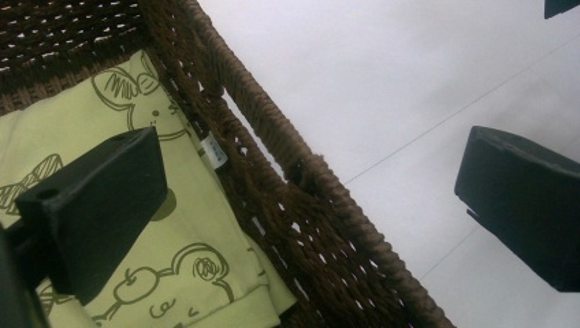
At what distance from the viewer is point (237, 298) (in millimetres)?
163

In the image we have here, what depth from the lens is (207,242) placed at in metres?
0.18

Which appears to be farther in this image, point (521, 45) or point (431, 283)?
point (521, 45)

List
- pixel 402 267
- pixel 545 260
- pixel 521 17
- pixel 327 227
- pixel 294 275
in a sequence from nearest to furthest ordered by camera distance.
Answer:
pixel 545 260 → pixel 402 267 → pixel 327 227 → pixel 294 275 → pixel 521 17

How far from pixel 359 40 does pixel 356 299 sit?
11.27 inches

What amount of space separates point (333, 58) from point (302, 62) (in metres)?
0.04

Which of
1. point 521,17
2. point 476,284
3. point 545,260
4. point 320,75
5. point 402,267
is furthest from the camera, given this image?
point 521,17

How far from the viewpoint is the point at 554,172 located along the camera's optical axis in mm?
62

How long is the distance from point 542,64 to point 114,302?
494 mm

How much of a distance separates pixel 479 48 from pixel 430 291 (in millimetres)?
303

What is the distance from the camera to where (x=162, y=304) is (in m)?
0.15

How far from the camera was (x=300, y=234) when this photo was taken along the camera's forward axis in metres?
0.17

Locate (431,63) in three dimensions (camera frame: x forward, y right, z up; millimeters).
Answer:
(334, 163, 114)

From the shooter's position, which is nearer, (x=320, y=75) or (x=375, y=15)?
(x=320, y=75)

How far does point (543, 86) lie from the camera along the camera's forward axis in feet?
1.13

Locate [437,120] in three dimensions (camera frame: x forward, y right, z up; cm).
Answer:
(29.7, 15.0, 4.3)

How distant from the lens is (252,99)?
14.0cm

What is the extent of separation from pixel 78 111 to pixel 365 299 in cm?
22.2

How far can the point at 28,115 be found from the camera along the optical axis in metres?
0.20

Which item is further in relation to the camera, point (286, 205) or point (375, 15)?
point (375, 15)

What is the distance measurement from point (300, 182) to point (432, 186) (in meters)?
0.17

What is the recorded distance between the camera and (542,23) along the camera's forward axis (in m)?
0.40

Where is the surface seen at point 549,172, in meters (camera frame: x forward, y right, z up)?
(0.063, 0.056, -0.002)
